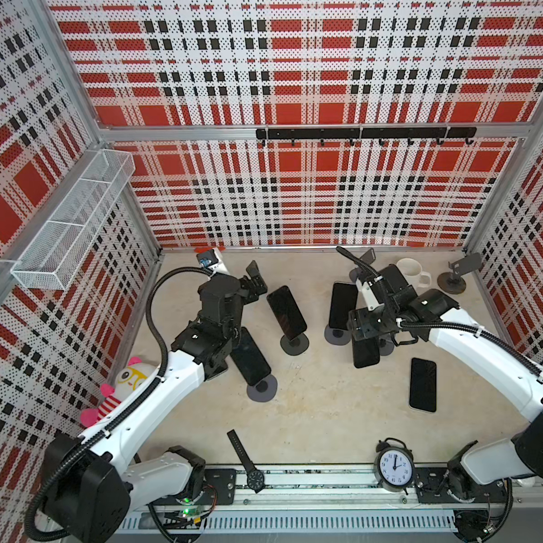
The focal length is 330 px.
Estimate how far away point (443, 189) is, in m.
1.091
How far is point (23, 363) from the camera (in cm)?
67.9
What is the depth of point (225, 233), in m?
1.241
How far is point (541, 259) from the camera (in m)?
0.914
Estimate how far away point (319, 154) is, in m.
0.995
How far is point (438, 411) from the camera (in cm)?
86.1
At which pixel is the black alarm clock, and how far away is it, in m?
(393, 465), 0.755 m
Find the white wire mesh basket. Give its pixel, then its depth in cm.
(50, 260), 69.4 cm
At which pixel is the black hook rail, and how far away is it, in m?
(438, 133), 0.896 m
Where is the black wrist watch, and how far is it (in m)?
(255, 478), 0.756 m
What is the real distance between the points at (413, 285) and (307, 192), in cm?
46.4
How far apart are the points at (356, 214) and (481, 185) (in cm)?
40.8
